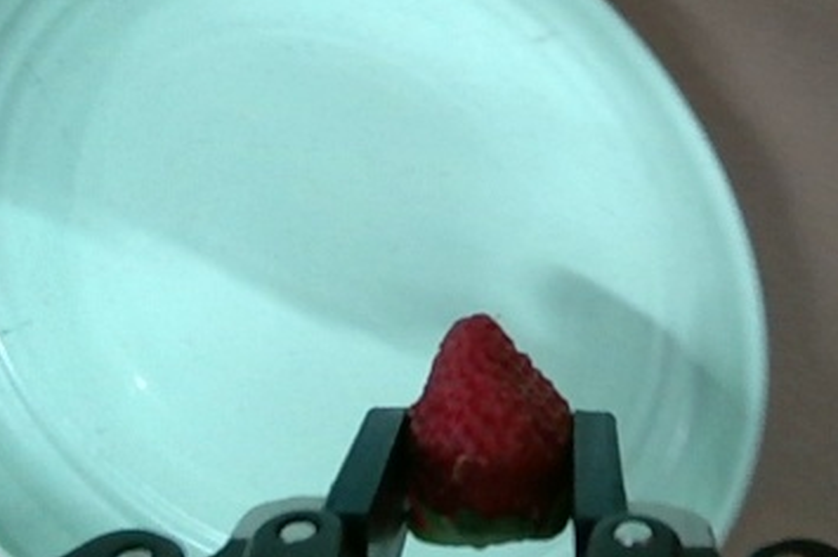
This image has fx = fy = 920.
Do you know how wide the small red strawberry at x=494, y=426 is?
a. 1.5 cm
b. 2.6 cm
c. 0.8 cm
b
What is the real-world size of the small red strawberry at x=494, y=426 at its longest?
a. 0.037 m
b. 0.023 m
a
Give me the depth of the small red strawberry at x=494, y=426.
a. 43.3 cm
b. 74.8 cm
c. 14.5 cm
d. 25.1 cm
c
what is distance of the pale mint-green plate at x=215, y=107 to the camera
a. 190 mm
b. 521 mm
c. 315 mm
a
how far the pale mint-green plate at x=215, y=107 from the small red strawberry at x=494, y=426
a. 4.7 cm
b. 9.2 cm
b
